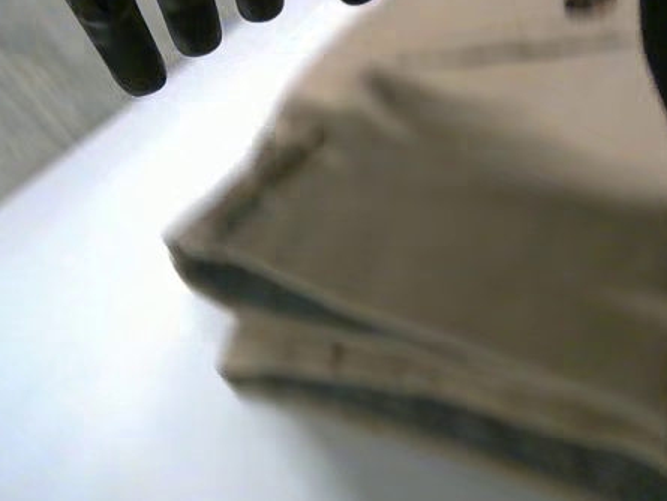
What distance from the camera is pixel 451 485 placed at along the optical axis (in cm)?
15.4

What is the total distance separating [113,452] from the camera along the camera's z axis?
0.228 metres

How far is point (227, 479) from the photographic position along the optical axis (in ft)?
0.627

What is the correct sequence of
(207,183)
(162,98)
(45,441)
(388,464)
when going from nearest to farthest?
1. (388,464)
2. (45,441)
3. (207,183)
4. (162,98)

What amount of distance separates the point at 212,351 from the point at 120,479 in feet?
0.179

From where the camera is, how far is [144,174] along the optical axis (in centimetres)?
43.3

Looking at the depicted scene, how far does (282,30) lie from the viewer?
542 mm

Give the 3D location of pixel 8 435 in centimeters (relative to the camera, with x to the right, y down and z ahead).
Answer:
(-14.2, 8.1, 27.0)

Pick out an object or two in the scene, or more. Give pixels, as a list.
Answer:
- tan cloth (492, 237)

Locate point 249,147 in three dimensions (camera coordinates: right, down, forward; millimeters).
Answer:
(-52, -64, 370)

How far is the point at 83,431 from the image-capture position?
24.6cm

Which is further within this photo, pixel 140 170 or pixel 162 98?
pixel 162 98

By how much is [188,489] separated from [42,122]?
1.676 feet

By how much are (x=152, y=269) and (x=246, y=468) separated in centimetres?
15.4

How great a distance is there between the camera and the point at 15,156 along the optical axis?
0.594m

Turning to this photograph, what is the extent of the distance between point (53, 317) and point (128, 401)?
0.115m

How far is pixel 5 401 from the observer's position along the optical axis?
293 mm

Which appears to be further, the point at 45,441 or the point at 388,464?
the point at 45,441
